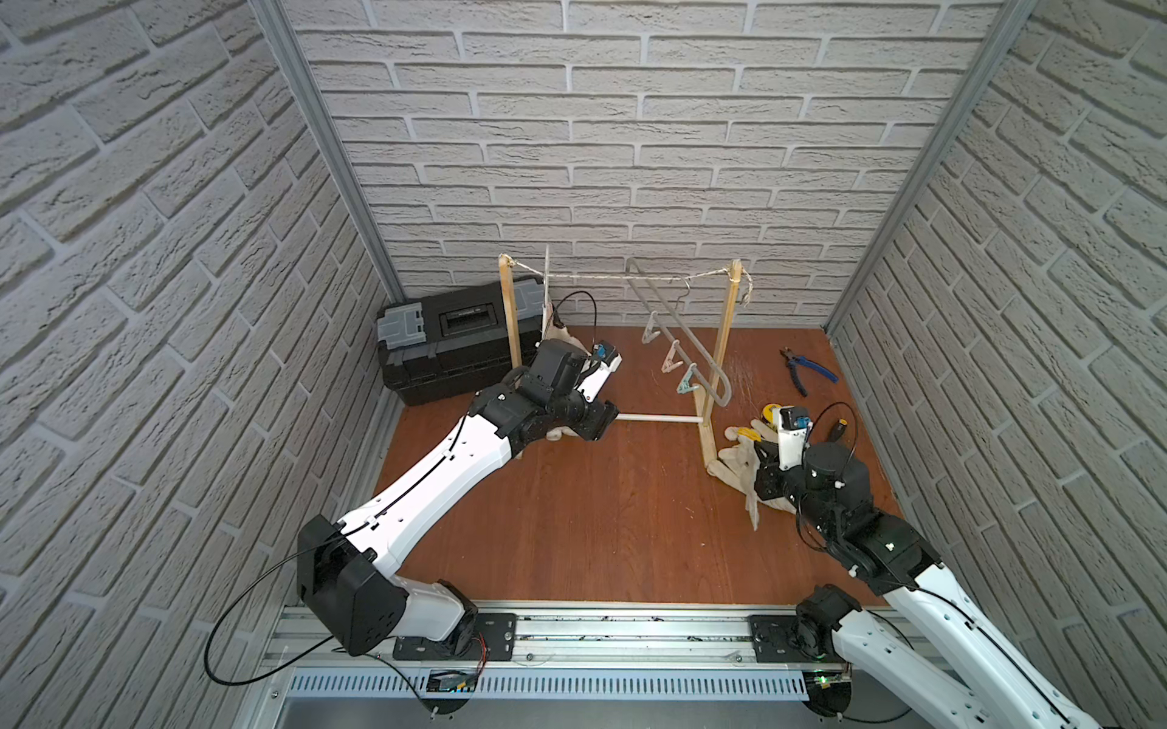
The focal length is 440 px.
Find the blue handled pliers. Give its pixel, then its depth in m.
(792, 361), 1.140 m
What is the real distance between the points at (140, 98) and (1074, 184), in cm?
121.4
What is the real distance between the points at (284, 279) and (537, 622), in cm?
74.2
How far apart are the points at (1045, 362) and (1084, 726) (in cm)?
47.9
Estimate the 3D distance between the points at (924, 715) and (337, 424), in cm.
106.8
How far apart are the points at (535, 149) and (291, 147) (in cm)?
43.5
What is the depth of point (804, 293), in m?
1.18
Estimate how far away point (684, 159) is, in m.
0.92
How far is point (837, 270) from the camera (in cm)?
113.1
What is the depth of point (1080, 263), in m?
0.61
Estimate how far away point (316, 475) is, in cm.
86.0
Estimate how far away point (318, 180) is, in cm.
85.6
